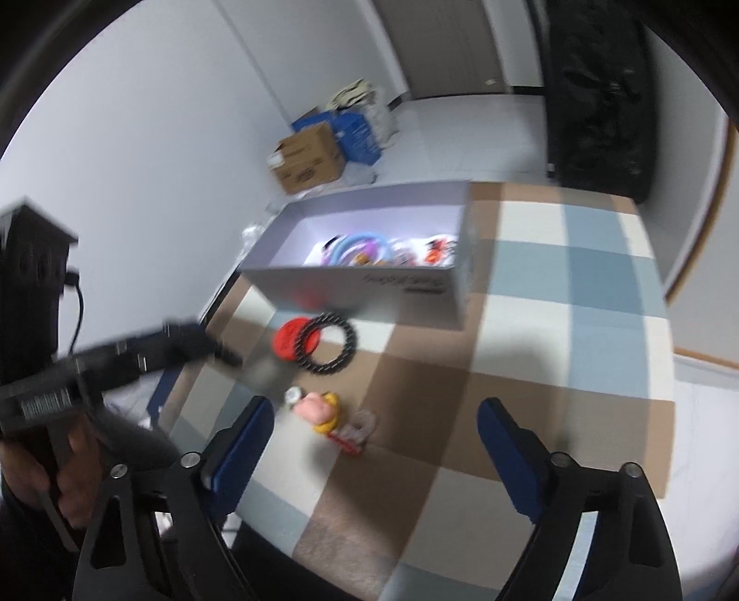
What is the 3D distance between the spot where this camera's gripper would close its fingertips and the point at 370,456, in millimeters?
61

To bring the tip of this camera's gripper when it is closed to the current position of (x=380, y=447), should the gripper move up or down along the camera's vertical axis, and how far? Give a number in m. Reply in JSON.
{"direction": "down", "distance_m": 0.043}

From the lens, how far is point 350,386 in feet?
0.655

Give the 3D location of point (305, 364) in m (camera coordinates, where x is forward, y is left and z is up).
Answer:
(0.214, 0.055, -0.033)

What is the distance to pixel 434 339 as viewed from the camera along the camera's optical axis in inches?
7.80

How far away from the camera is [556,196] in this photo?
0.766 feet

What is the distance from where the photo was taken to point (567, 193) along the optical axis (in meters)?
0.229

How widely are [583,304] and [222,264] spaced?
1179 millimetres

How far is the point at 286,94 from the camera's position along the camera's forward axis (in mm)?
1035

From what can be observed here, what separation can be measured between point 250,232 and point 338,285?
3.385 ft

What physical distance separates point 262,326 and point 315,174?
39.82 inches

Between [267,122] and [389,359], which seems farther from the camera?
[267,122]

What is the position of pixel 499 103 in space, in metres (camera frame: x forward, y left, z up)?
(1.453, -0.871, 1.552)

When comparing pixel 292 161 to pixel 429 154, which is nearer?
pixel 292 161

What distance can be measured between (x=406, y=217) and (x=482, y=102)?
7.000ft

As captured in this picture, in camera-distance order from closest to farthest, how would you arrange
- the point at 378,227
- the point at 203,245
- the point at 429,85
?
the point at 378,227, the point at 203,245, the point at 429,85

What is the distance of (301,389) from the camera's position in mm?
212

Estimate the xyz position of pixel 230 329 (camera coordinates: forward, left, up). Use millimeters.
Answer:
(285, 161, -10)

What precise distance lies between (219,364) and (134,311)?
82.2 centimetres

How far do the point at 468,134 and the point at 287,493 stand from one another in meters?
1.679

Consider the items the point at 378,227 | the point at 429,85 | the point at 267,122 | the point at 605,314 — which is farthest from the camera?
the point at 429,85

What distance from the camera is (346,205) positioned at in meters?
0.254

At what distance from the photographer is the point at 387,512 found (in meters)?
0.141

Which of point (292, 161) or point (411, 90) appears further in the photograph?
point (411, 90)

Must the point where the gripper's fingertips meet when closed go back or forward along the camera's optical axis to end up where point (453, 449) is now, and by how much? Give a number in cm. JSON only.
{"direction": "forward", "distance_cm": 2.2}

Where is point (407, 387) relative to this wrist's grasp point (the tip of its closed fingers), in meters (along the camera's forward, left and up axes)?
(0.056, -0.019, -0.007)

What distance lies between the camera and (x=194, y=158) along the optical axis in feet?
2.567
